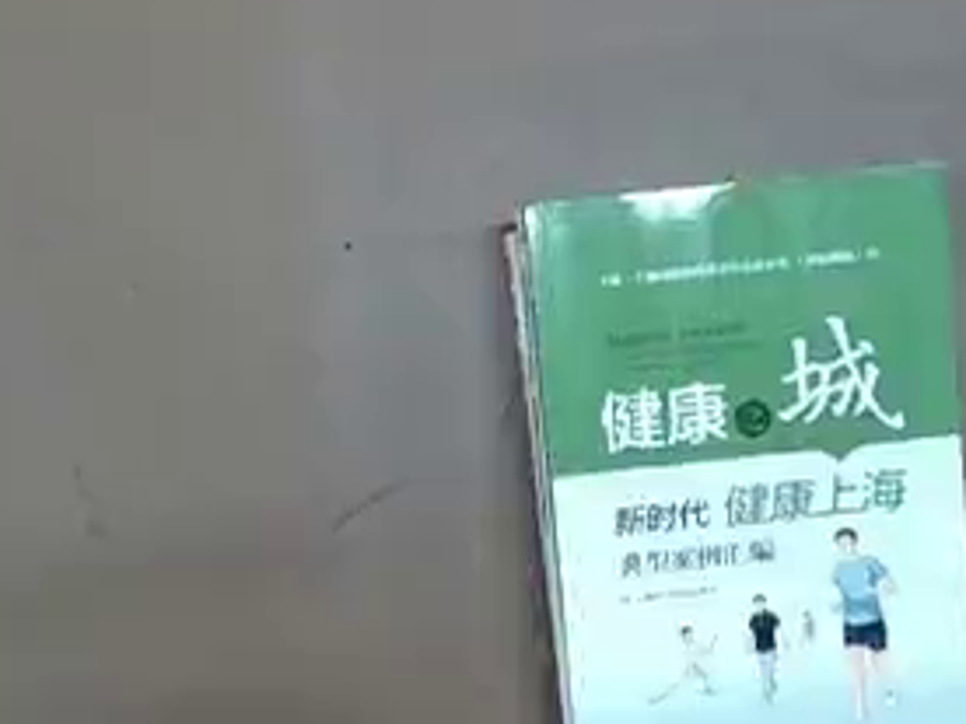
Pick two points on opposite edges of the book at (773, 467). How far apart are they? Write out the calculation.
Actual size: about 17.6 cm
Edge pixels: (538, 490), (960, 450)
Apparent size = sqrt((960 - 538)^2 + (490 - 450)^2) = 424 px
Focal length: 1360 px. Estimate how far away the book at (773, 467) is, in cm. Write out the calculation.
Depth = focal length * actual size / apparent size = 1360 * 17.6 / 424 = 56.5 cm
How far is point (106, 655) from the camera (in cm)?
60.7
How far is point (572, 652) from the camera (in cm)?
56.6
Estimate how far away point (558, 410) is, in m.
0.557
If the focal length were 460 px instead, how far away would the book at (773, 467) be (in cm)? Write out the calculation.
Depth = focal length * actual size / apparent size = 460 * 17.6 / 424 = 19.1 cm
